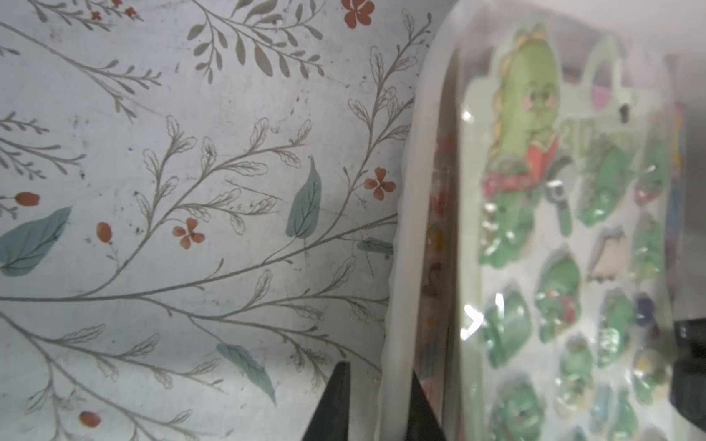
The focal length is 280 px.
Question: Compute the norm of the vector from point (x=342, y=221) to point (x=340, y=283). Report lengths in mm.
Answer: 27 mm

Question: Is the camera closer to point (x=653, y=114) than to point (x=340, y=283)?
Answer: yes

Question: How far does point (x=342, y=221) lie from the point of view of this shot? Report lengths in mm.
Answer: 131 mm

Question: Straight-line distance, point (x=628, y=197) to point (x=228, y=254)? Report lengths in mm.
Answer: 150 mm

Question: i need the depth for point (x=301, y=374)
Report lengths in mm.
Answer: 129 mm

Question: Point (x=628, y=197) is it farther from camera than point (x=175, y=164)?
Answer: no

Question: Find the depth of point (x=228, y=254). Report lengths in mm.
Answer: 128 mm

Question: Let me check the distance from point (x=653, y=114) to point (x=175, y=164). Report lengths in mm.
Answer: 178 mm

